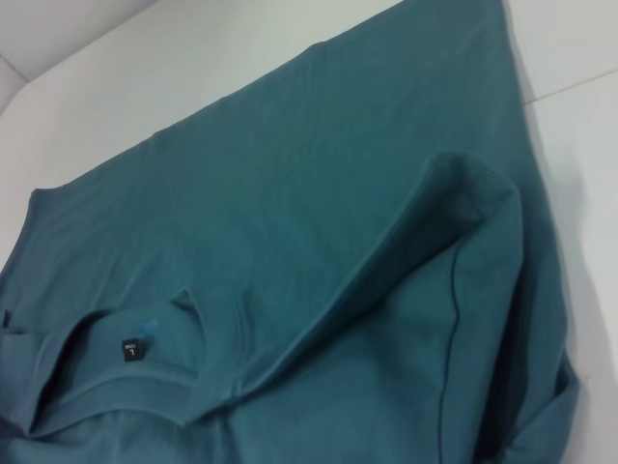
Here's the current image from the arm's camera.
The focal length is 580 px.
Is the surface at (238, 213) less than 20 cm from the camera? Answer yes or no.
No

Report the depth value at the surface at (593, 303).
Looks like 24.6 cm.

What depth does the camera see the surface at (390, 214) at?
That's 34.4 cm.

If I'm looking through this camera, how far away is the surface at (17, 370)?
The camera is 46.2 cm from the surface at (17, 370).

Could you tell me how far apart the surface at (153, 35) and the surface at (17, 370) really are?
Looks like 56.2 cm.

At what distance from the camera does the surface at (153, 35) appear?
Looks like 86.0 cm.

